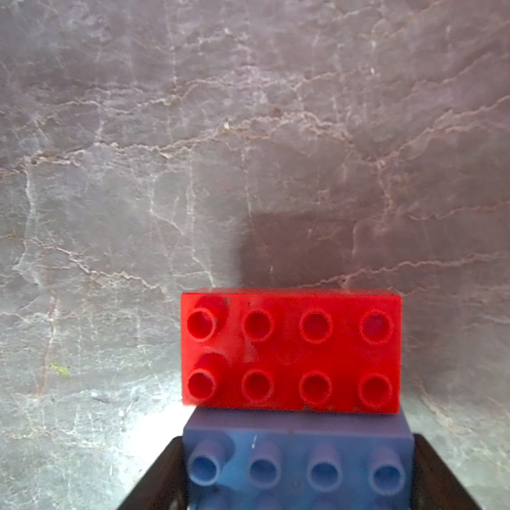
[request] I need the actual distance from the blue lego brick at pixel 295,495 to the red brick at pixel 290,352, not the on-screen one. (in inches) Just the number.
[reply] 1.4
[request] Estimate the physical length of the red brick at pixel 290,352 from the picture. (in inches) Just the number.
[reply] 2.5
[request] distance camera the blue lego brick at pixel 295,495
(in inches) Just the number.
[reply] 3.4
